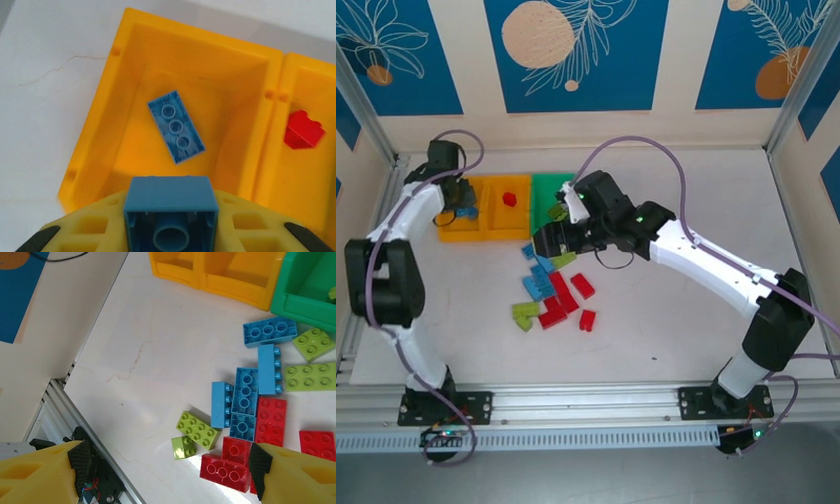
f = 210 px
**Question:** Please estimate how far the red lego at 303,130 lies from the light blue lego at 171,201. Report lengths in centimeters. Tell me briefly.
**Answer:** It comes to 16.6 cm.

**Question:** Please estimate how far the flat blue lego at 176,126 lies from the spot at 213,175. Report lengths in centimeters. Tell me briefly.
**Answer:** It comes to 6.3 cm.

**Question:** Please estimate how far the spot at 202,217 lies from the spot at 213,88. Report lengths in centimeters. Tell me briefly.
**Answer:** It comes to 16.0 cm.

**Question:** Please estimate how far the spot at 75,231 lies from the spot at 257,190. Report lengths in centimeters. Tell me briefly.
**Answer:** It comes to 11.1 cm.

